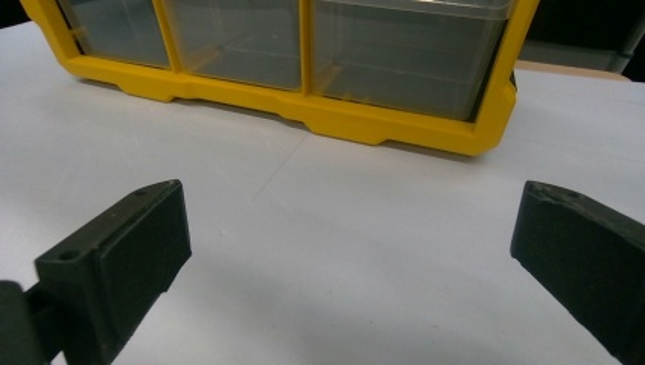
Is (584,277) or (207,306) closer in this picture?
(584,277)

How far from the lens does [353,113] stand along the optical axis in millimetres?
230

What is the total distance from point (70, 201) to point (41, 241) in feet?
0.103

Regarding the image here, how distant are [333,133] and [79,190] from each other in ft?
0.567

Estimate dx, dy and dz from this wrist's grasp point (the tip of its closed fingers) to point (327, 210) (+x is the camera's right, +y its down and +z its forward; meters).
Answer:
(-0.005, 0.010, 0.084)

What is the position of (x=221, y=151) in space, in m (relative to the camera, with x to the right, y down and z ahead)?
(-0.074, -0.023, 0.242)

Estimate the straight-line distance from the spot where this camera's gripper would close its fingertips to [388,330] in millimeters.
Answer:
67

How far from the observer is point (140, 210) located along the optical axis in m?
0.072

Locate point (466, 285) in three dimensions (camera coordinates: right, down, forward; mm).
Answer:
(69, 50, 158)

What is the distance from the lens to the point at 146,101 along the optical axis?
301 millimetres

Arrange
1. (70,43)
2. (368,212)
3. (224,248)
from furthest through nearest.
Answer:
(70,43) → (368,212) → (224,248)

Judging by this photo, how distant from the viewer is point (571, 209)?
7.4 centimetres

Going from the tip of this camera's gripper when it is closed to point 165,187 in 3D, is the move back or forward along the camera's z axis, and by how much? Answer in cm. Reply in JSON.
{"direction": "back", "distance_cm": 2.9}

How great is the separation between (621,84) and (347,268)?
345mm

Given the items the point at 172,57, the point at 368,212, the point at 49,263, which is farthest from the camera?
the point at 172,57

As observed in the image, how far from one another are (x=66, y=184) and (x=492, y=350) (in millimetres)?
259

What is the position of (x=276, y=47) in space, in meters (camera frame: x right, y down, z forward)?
(-0.033, -0.096, 0.235)

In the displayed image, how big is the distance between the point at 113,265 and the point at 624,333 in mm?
99

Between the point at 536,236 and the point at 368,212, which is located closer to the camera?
the point at 536,236

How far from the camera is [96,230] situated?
64 millimetres

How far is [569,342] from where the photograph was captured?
0.451 feet

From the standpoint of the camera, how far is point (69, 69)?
31.8 cm

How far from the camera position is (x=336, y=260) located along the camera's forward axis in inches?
6.65

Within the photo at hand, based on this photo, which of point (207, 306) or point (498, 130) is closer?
point (207, 306)

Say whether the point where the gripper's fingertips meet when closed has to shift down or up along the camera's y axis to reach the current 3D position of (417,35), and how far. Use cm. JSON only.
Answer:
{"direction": "up", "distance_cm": 9.4}

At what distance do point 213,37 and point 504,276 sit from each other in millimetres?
249

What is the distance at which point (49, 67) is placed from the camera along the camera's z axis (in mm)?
359
